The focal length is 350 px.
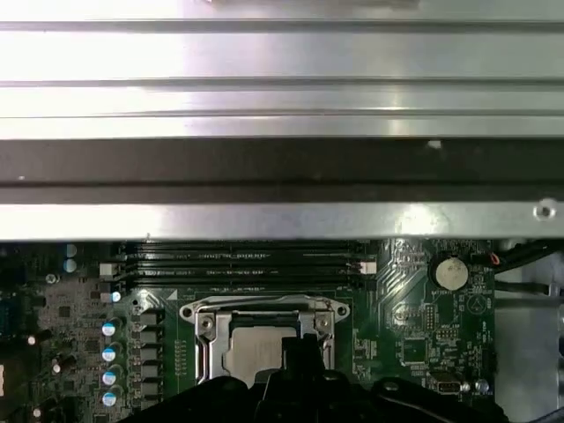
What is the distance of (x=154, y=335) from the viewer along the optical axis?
0.20 m

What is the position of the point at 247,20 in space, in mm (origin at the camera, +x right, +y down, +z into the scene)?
(-22, -131, 233)

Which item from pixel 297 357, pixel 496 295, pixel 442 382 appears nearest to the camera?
pixel 297 357

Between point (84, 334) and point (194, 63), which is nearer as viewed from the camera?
point (84, 334)

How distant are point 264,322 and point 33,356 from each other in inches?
5.49

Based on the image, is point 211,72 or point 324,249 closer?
point 324,249

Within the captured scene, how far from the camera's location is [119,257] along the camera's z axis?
7.83 inches

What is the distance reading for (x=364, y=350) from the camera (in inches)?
8.42

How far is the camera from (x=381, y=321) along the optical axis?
0.703 ft

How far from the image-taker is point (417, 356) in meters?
0.21

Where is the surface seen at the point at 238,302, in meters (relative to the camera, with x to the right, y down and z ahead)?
(-0.025, 0.053, 0.210)

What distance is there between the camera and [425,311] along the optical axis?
0.21m

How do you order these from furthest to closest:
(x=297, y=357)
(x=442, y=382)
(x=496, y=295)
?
(x=496, y=295)
(x=442, y=382)
(x=297, y=357)

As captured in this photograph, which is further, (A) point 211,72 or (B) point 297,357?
(A) point 211,72

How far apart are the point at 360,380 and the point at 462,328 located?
0.232ft

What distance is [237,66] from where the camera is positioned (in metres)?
0.23

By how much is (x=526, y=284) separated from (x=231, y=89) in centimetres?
23.7

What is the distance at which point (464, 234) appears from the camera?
13.4cm

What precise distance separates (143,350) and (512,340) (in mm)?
236

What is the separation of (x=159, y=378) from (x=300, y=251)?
0.11 m

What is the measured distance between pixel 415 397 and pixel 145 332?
0.522ft

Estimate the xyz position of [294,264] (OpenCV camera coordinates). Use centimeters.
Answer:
(0.9, 3.0, 21.1)

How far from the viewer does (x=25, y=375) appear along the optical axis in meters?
0.20
